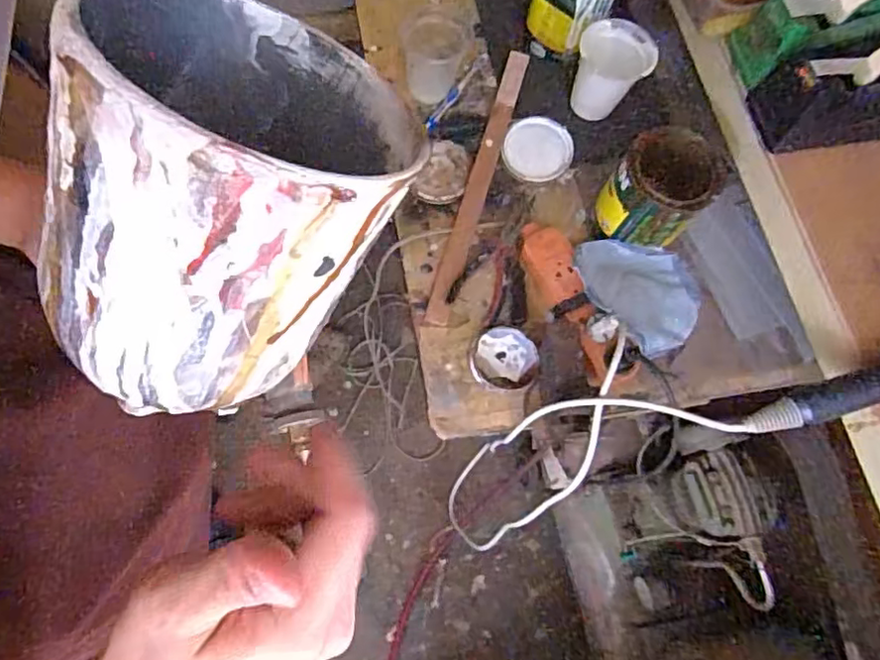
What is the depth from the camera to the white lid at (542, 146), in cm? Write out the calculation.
Edge pixels: (500, 150), (574, 150)
Actual size across the view: about 9.6 cm
Size in pixels = 574 - 500 = 74 px
Focal length: about 630 px
Distance from the camera = focal length * actual size / size in pixels = 630 * 9.6 / 74 = 81.7 cm
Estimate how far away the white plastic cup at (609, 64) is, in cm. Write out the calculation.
Edge pixels: (604, 19), (604, 119)
Actual size across the view: about 12.8 cm
Size in pixels = 119 - 19 = 100 px
Distance from the camera = focal length * actual size / size in pixels = 630 * 12.8 / 100 = 80.6 cm
